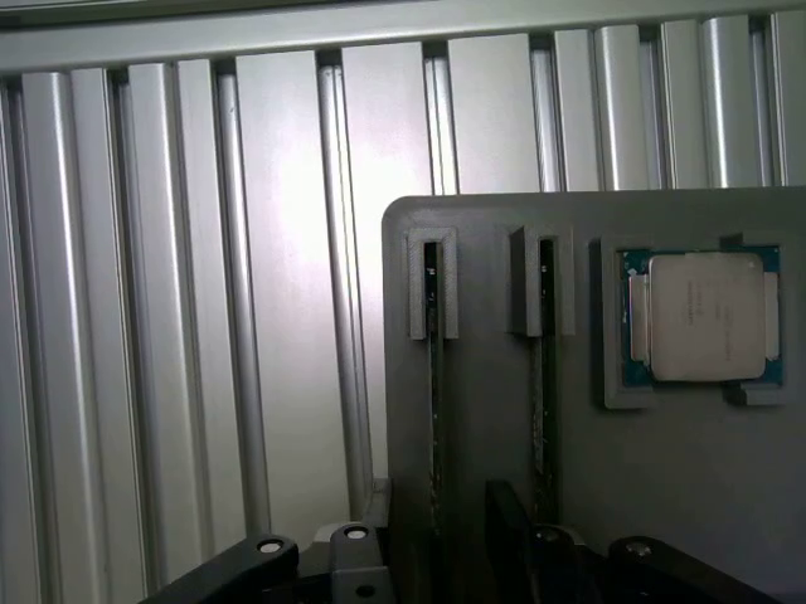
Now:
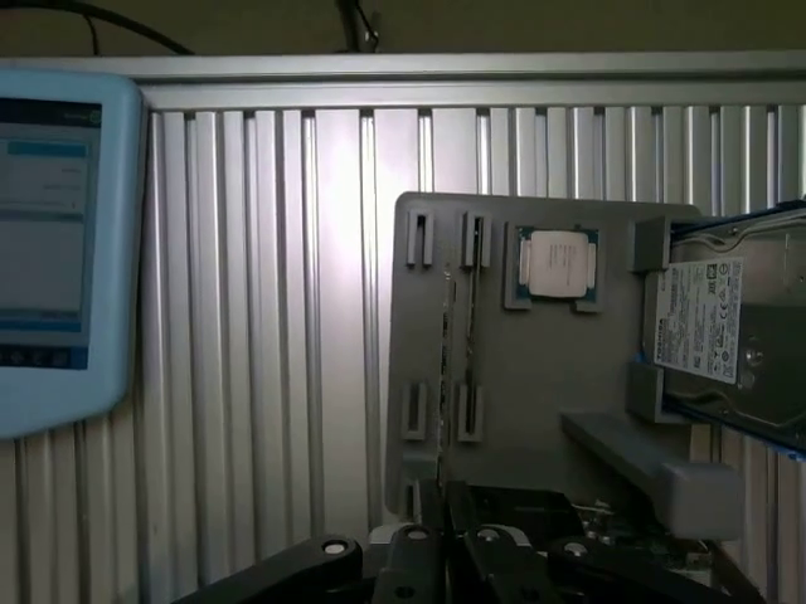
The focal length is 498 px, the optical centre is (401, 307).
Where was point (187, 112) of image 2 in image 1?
[7, 76]
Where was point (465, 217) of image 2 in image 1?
[517, 239]
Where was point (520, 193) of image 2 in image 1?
[619, 181]
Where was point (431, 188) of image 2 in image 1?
[452, 178]
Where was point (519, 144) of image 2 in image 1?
[610, 92]
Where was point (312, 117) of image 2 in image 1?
[232, 70]
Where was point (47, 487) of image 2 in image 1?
out of view
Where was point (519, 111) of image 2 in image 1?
[608, 32]
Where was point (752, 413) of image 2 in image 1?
out of view
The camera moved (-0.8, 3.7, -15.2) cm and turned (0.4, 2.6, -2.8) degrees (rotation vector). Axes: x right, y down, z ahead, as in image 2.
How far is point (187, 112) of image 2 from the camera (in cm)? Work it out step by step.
Match in image 1: (7, 76)
Lens distortion: small
With the camera's turn undone = (7, 76) rotated by (-0.4, -2.6, 2.8) degrees = (-17, 51)
Disparity in x = -17 − 187 = -204 px
Pixels from centre = -17 − 401 = -418 px
Depth = (focal length × move right − pixels from centre × move ahead) ÷ disparity = (498 × (-0.8) − (-418) × (-15.2)) ÷ (-204) = (-398.4 − 6353.6) ÷ (-204) = -6752 ÷ (-204) = 33.1 cm
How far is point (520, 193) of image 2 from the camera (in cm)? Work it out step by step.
Match in image 1: (619, 181)
Lens distortion: small
With the camera's turn undone = (619, 181) rotated by (-0.4, -2.6, 2.8) degrees = (598, 197)
Disparity in x = 598 − 520 = 78 px
Pixels from centre = 598 − 401 = 197 px
Depth = (focal length × move right − pixels from centre × move ahead) ÷ disparity = (498 × (-0.8) − 197 × (-15.2)) ÷ 78 = (-398.4 − (-2994.4)) ÷ 78 = 2596 ÷ 78 = 33.3 cm
